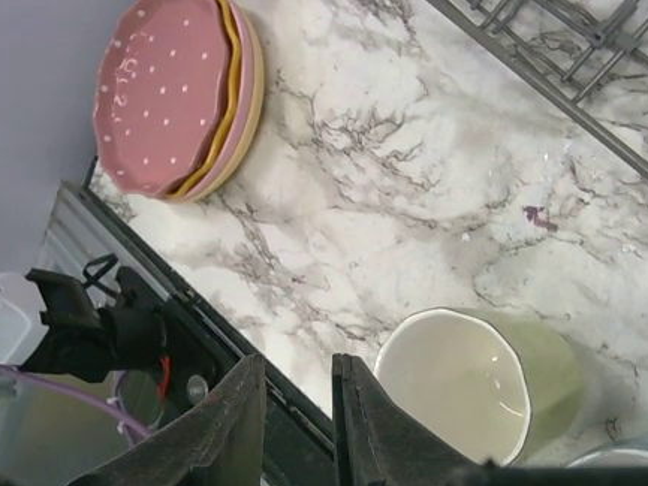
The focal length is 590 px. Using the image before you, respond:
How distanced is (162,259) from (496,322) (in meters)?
0.430

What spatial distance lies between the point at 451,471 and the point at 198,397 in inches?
19.81

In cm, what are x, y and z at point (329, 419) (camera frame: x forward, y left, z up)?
(45.8, -0.5, -14.1)

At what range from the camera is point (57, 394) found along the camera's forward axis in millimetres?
733

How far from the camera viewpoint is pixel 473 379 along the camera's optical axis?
0.366 meters

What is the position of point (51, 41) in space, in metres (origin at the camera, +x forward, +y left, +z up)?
(0.685, 0.311, 0.230)

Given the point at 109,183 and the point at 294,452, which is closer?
the point at 294,452

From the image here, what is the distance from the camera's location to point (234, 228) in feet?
1.802

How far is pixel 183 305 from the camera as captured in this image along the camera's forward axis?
1.925 ft

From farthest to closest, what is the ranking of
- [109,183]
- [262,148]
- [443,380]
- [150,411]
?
[109,183] → [150,411] → [262,148] → [443,380]

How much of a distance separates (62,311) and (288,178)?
0.722 ft

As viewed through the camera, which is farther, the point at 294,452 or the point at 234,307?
the point at 234,307

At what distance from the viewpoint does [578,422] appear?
337 millimetres

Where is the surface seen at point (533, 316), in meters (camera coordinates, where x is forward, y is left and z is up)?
(0.361, -0.130, -0.046)

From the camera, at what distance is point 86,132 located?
76.0 centimetres

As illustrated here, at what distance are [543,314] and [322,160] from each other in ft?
0.717

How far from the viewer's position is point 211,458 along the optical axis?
3.27 inches

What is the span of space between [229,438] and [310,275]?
38.8cm

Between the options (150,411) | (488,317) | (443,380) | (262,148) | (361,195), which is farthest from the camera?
(150,411)

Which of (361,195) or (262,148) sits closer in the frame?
(361,195)

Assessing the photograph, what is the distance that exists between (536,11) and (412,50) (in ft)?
0.301

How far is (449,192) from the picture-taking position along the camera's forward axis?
408mm

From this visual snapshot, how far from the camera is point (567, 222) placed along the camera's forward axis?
0.354 metres
